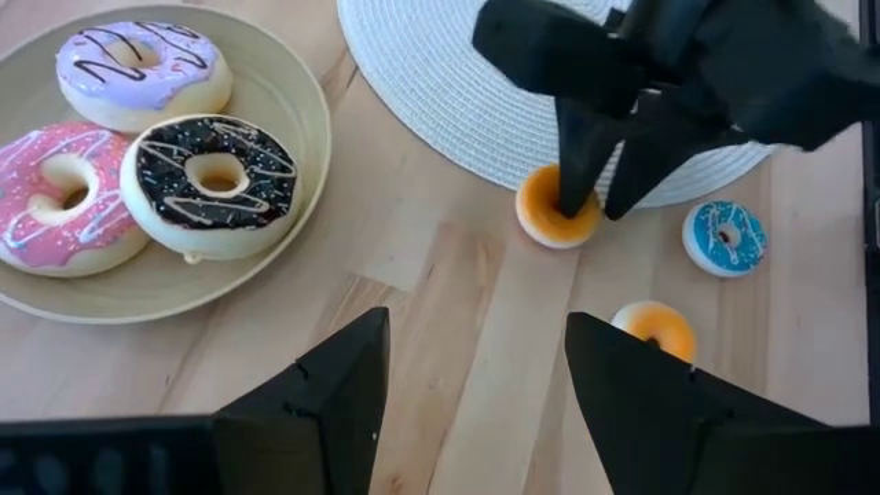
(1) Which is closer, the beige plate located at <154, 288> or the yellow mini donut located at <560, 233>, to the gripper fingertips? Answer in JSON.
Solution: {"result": "yellow mini donut"}
